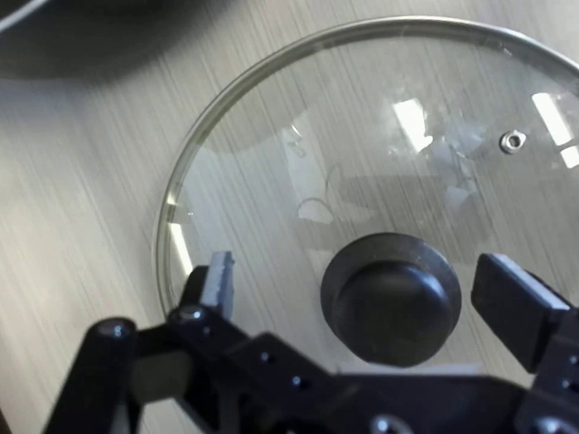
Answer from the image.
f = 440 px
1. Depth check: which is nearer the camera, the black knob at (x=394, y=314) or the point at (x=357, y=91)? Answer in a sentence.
Comparing the black knob at (x=394, y=314) and the point at (x=357, y=91), the smaller distance from the camera belongs to the black knob at (x=394, y=314).
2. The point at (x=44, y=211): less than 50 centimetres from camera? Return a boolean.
true
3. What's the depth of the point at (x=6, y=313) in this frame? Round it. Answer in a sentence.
Along the camera's viewing axis, the point at (x=6, y=313) is 28 centimetres out.
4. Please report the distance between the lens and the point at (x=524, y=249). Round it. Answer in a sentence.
The distance from the camera to the point at (x=524, y=249) is 22 centimetres.
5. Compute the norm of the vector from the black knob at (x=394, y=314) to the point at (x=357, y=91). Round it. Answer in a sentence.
The direct distance between the black knob at (x=394, y=314) and the point at (x=357, y=91) works out to 11 centimetres.
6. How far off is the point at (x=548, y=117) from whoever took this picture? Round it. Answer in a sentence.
From the viewpoint of this photo, the point at (x=548, y=117) is 20 centimetres away.
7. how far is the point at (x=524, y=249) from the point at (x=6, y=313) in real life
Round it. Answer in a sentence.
The distance separating the point at (x=6, y=313) and the point at (x=524, y=249) is roughly 31 centimetres.
